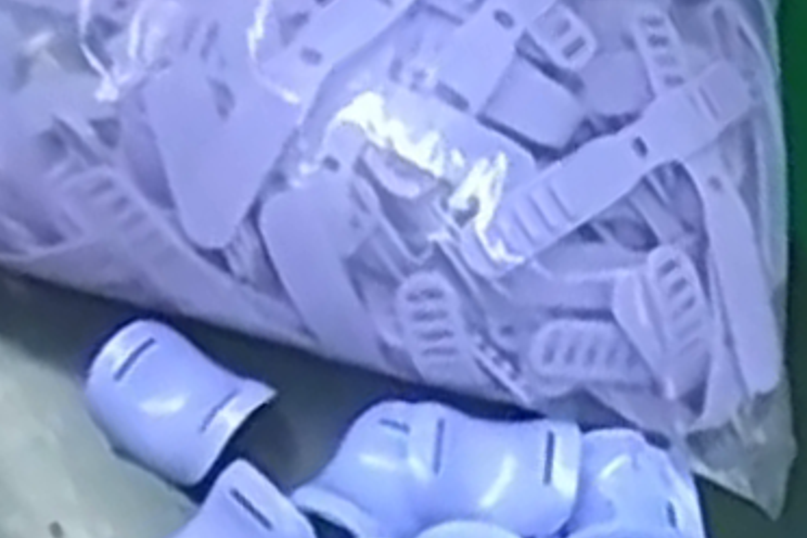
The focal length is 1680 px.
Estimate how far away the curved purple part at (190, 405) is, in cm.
39.3
